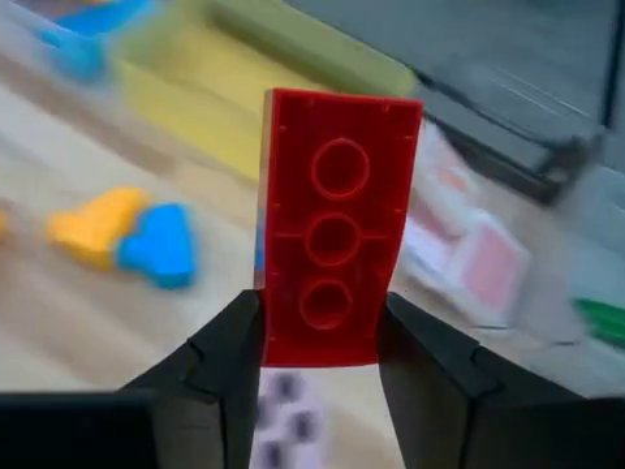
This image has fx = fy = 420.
Let me know the depth of the point at (456, 127).
[A] 231mm
[B] 1003mm
[C] 2091mm
[D] 481mm
D

Let me know the depth of the long red block at (335, 241).
[A] 151mm
[B] 100mm
B

Let me know the depth of the point at (4, 291).
[A] 169mm
[B] 304mm
B

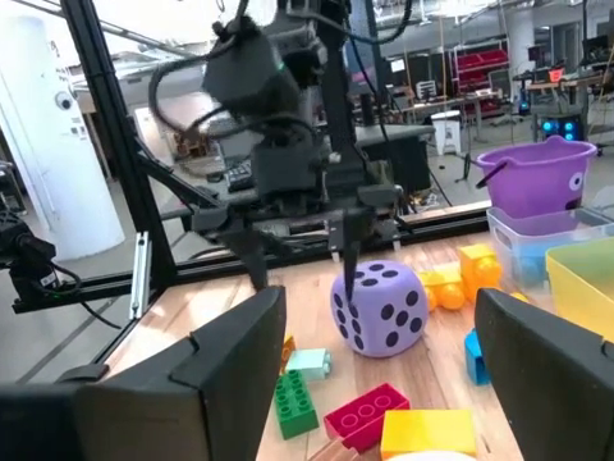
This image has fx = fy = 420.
Let me know the depth of the point at (94, 63).
[A] 1396mm
[B] 654mm
B

Let me know the depth of the purple die at (379, 307).
[A] 188mm
[B] 405mm
[C] 276mm
B

Let me know the depth of the point at (490, 21).
[A] 2625mm
[B] 946mm
[C] 4373mm
[D] 1576mm
C

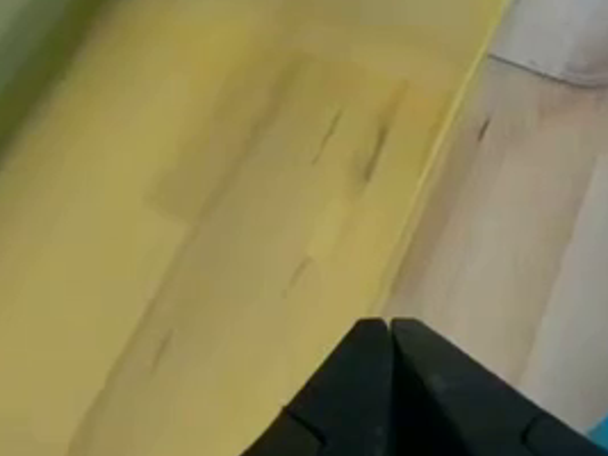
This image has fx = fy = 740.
Let me know the depth of the point at (602, 108).
[A] 572mm
[B] 285mm
B

Let me know the depth of the point at (292, 35).
[A] 313mm
[B] 491mm
A

Let me know the depth of the yellow tray at (51, 197).
[A] 292mm
[B] 498mm
[C] 848mm
A

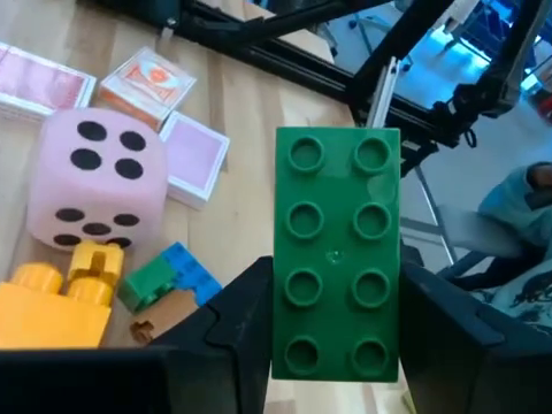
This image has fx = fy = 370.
Let me know the depth of the point at (435, 122).
[A] 742mm
[B] 1268mm
[C] 434mm
A

Let me know the depth of the pink die at (98, 185).
[A] 410mm
[B] 237mm
B

Let me know the depth of the point at (129, 344).
[A] 270mm
[B] 154mm
A

